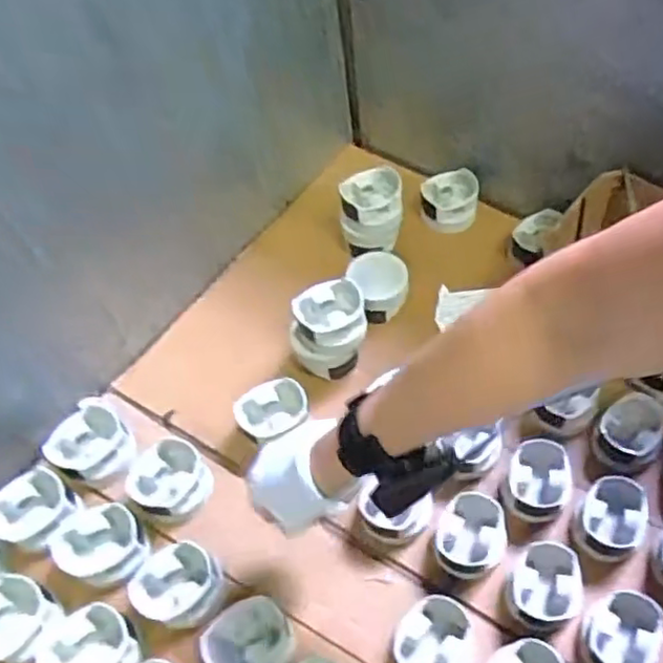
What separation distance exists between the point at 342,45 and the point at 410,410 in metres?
0.668

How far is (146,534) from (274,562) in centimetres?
13.6

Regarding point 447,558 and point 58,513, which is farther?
point 58,513

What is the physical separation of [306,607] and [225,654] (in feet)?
0.288

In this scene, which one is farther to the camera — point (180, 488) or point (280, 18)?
point (280, 18)

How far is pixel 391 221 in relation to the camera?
0.854 m

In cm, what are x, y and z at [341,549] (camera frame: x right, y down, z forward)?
(1.2, 23.0, 68.8)

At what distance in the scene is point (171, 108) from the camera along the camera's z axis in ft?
2.568

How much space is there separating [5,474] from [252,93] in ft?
1.672

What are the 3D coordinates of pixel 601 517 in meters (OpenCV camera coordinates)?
(0.276, 0.191, 0.634)

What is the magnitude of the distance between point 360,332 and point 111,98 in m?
0.325

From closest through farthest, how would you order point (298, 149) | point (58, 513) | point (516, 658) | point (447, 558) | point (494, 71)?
point (516, 658) → point (447, 558) → point (58, 513) → point (494, 71) → point (298, 149)

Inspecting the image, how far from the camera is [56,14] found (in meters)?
0.633

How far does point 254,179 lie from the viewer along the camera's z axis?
945mm

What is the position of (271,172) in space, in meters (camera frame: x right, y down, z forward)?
(-0.071, -0.204, 0.955)

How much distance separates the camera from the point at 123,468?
74.9 centimetres

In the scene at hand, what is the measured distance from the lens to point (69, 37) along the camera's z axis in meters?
0.651

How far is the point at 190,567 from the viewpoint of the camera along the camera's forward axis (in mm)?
680

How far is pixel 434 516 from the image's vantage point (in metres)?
0.675

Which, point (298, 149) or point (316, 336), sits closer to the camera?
point (316, 336)

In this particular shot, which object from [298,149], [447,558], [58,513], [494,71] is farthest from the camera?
[298,149]

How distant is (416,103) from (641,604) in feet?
2.177

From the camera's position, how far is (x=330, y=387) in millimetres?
803
